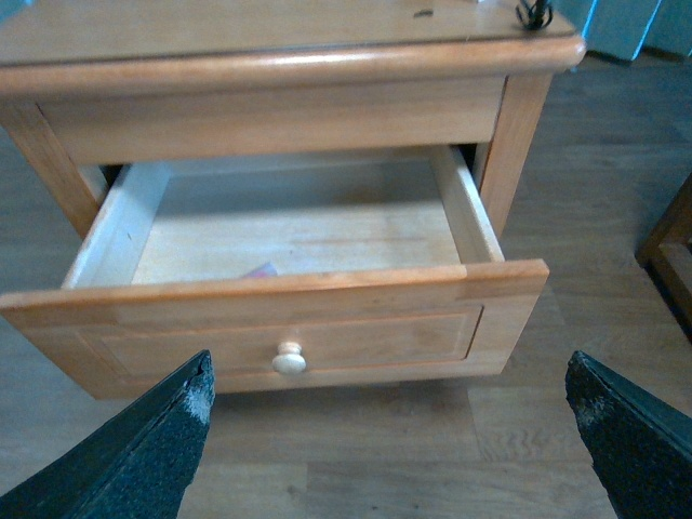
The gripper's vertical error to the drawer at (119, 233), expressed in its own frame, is 107 millimeters down.
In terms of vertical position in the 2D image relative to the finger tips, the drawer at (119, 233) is further up.
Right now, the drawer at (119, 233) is 380 millimeters from the gripper tips.
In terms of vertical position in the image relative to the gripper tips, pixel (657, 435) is further down.
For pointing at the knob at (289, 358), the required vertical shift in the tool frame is down.
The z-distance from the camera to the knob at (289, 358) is 320 millimeters.
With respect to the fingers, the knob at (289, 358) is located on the left.
